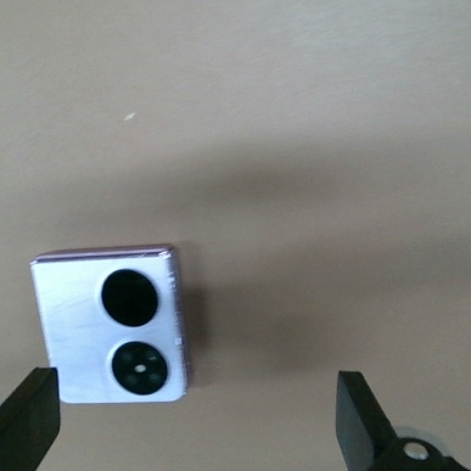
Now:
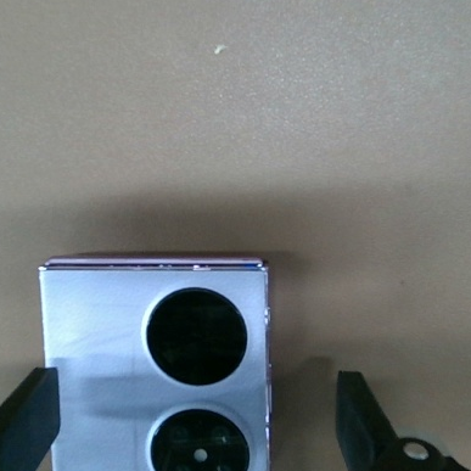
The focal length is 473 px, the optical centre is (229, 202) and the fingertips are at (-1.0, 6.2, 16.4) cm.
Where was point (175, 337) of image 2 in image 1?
[118, 297]
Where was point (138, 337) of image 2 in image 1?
[94, 300]
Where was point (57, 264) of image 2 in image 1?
[43, 259]
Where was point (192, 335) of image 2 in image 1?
[128, 295]
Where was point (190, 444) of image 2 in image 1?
[133, 362]
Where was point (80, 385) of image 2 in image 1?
[64, 331]
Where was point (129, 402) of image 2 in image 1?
[94, 339]
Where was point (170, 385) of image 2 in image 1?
[117, 328]
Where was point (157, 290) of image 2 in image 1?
[103, 271]
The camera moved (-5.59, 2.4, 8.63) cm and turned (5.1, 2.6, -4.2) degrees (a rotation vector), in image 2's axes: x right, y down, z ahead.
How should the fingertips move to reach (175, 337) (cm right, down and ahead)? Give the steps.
Match in image 1: (118, 297)
Lens distortion: small
Without the rotation = (118, 297) rotated by (-5.1, -2.6, 4.2) degrees = (84, 334)
Parallax in x = 84 - 175 = -91 px
Pixels from centre = 84 - 229 = -145 px
Depth = (focal length * move right - pixels from centre * move ahead) / parallax = (473 * (-5.59) - (-145) * 8.63) / (-91) = (-2644.07 - (-1251.35)) / (-91) = -1392.72 / (-91) = 15.3 cm
Right of the camera = (x - centre x) * depth / focal length = (175 - 229) * 15.3 / 473 = -1.7 cm
Down from the camera = (y - centre y) * depth / focal length = (337 - 202) * 15.3 / 473 = 4.4 cm
From the fingertips = (right, down, depth) - fingertips = (-1.7, 4.4, 15.3) - (-1.0, 6.2, 16.4) = (-0.7, -1.8, -1.1) cm
Between the fingers? no
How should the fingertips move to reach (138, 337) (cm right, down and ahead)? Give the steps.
Match in image 1: (94, 300)
Lens distortion: small
Without the rotation = (94, 300) rotated by (-5.1, -2.6, 4.2) degrees = (58, 335)
Parallax in x = 58 - 138 = -80 px
Pixels from centre = 58 - 229 = -171 px
Depth = (focal length * move right - pixels from centre * move ahead) / parallax = (473 * (-5.59) - (-171) * 8.63) / (-80) = (-2644.07 - (-1475.73)) / (-80) = -1168.34 / (-80) = 14.6 cm
Right of the camera = (x - centre x) * depth / focal length = (138 - 229) * 14.6 / 473 = -2.8 cm
Down from the camera = (y - centre y) * depth / focal length = (337 - 202) * 14.6 / 473 = 4.2 cm
From the fingertips = (right, down, depth) - fingertips = (-2.8, 4.2, 14.6) - (-1.0, 6.2, 16.4) = (-1.8, -2.0, -1.8) cm
Between the fingers? no
